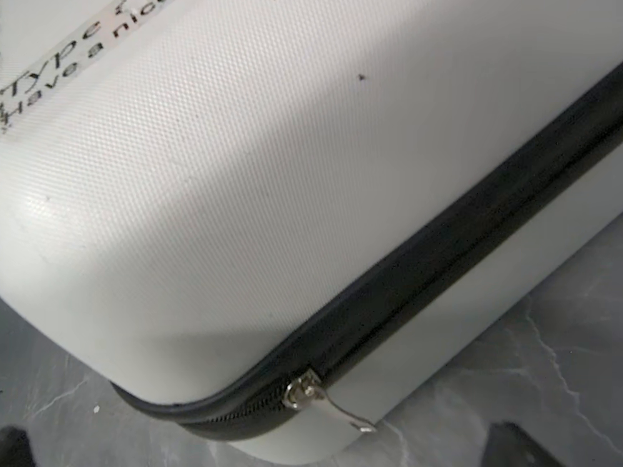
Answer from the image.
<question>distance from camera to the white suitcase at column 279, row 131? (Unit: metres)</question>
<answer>0.113 metres, roughly.</answer>
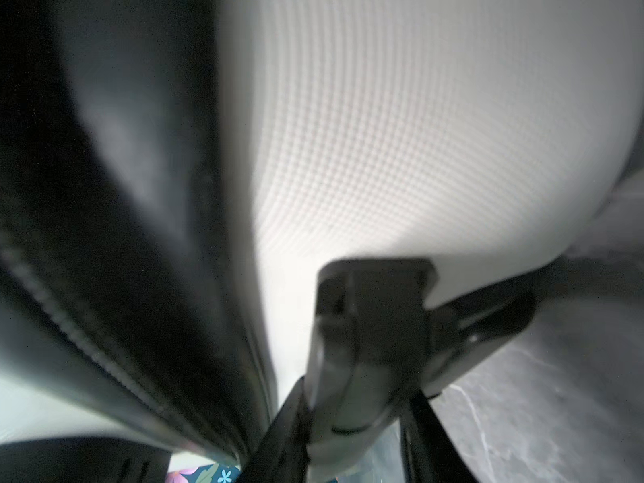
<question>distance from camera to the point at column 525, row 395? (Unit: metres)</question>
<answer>0.095 metres, roughly.</answer>
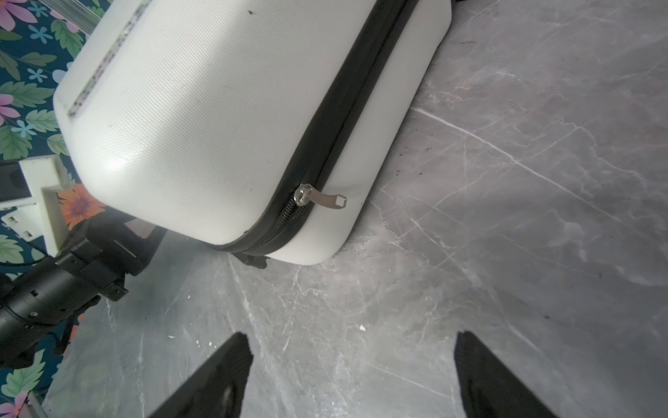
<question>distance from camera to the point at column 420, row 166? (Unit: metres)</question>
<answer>0.254 metres, roughly.</answer>
